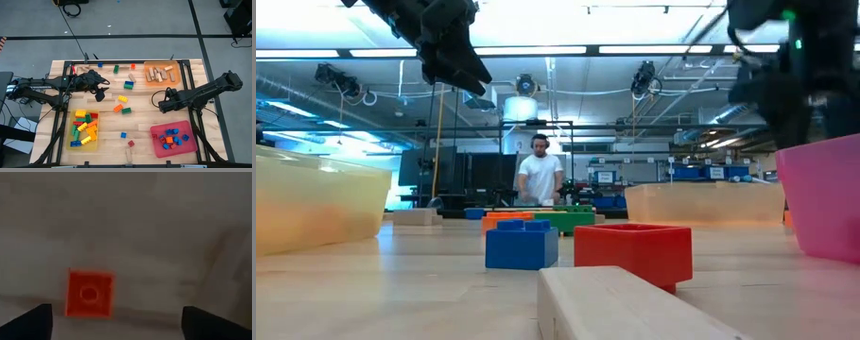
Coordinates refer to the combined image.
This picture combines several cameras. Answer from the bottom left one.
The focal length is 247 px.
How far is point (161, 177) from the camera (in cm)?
18.8
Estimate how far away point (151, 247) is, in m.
0.193
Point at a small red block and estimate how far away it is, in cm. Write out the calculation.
Location: (90, 293)
Edge pixels: (88, 317), (91, 271)
Size in the image = sqrt((91 - 88)^2 + (317 - 271)^2) = 46 px
Real size: about 3.2 cm
Depth = focal length * real size / size in the image = 247 * 3.2 / 46 = 17.2 cm
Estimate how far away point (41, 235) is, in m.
0.186
